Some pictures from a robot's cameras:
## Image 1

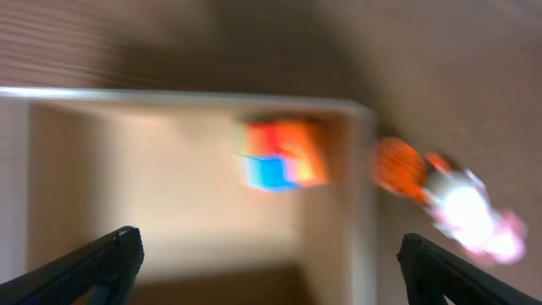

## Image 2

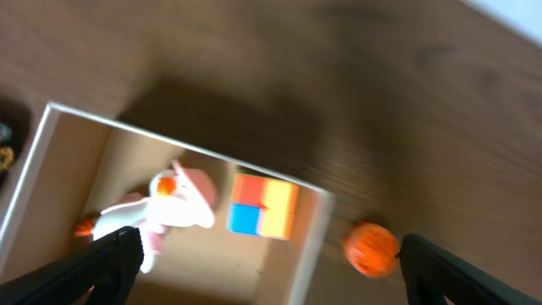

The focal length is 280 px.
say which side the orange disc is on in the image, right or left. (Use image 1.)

Right

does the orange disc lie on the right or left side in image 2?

Right

